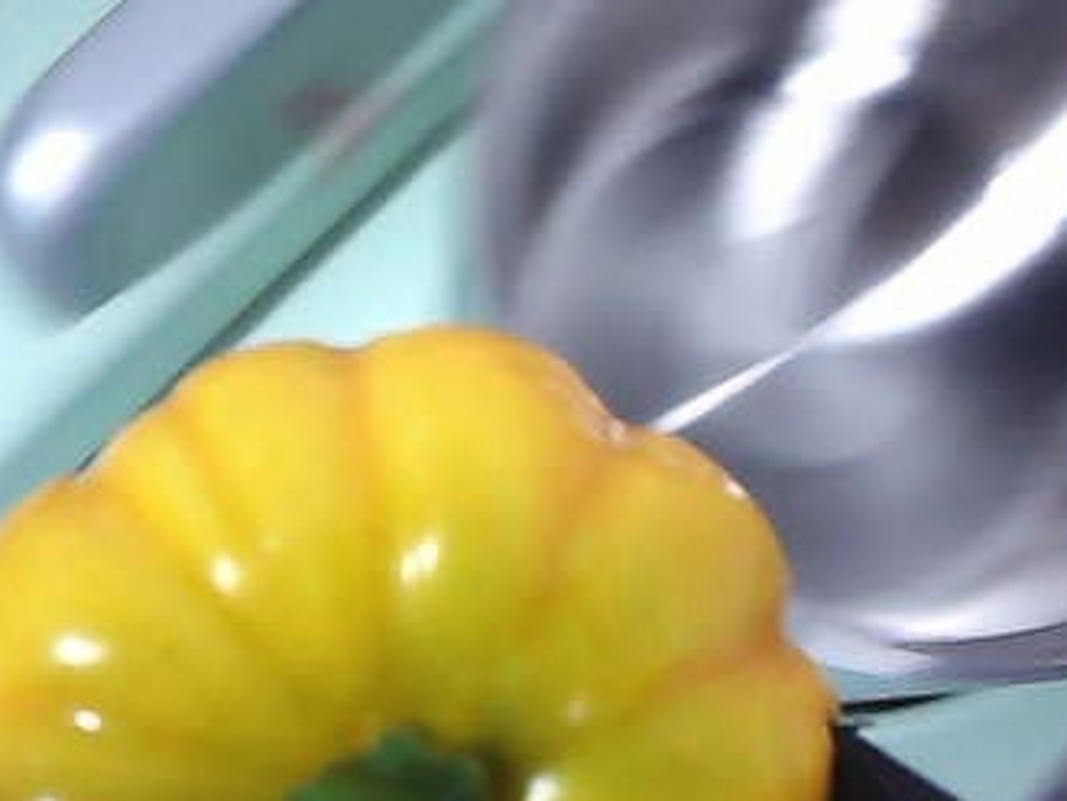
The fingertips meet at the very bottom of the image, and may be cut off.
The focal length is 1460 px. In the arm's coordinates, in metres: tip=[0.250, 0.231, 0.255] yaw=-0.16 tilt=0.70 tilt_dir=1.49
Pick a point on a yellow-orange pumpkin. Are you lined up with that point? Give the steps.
Yellow-orange pumpkin: pixel (381, 766)
Where the gripper would land, going straight down: (371, 787)
Error right in the image: about 0.002 m
Error up in the image: about -0.002 m
Image right, in the arm's axes = (cos(yaw), sin(yaw)) = (cos(-0.16), sin(-0.16)) = (0.987, -0.159)
Image up, in the arm's axes = (-sin(yaw), cos(yaw)) = (0.159, 0.987)
Move = error right * image right + error up * image up = 0.002 * (0.987, -0.159) + (-0.002) * (0.159, 0.987) = (0.002, -0.002) m
Target = tip + move = (0.250, 0.231) + (0.002, -0.002) = (0.252, 0.229) m
Distance to move = sqrt(0.002^2 + (-0.002)^2) = 0.003 m
Lined up (within 0.02 m)? 0.003 < 0.02, so yes
